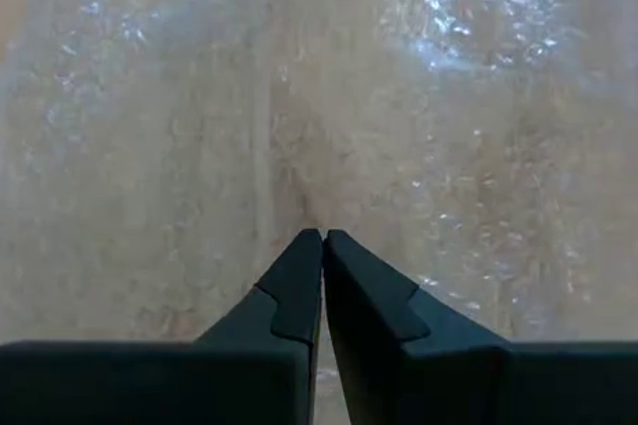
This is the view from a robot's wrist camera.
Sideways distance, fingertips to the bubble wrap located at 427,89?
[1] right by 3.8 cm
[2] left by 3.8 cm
1

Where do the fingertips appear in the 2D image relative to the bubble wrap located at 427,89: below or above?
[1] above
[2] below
2

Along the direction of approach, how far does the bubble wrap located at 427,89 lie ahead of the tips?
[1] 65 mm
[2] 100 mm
1

